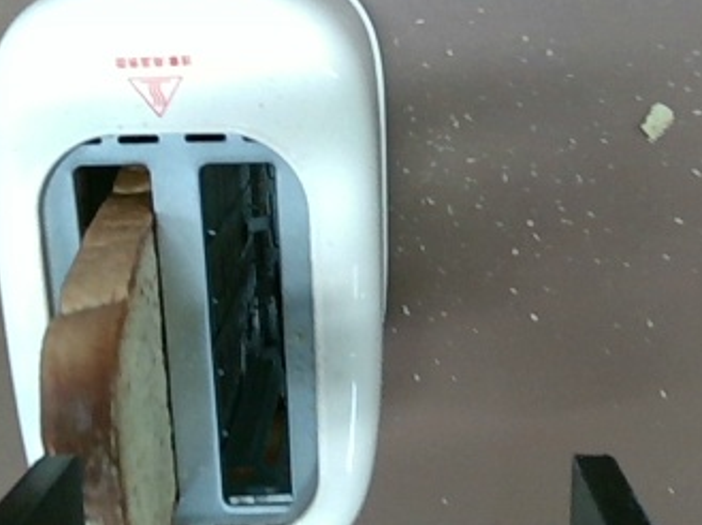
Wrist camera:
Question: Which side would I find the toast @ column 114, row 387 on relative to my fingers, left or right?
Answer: left

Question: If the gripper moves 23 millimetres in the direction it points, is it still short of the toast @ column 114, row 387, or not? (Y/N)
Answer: Y.

